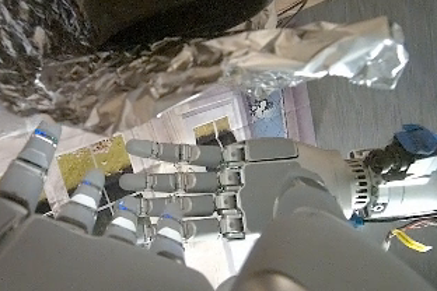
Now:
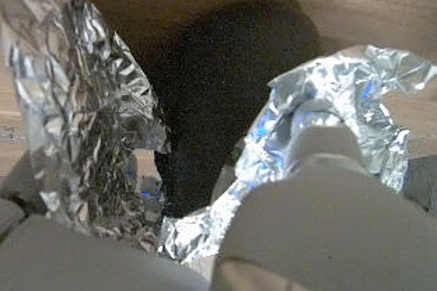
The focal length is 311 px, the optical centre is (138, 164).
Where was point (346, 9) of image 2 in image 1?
out of view
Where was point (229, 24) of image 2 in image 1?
out of view
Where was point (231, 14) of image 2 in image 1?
out of view
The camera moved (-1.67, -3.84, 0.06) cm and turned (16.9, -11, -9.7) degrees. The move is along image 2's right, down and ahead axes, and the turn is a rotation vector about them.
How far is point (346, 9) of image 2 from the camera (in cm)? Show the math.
Same point in image 1: out of view, so can't triangulate
Estimated depth ≈ 17.3 cm
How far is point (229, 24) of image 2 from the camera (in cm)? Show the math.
Same point in image 1: out of view, so can't triangulate
Estimated depth ≈ 15.2 cm
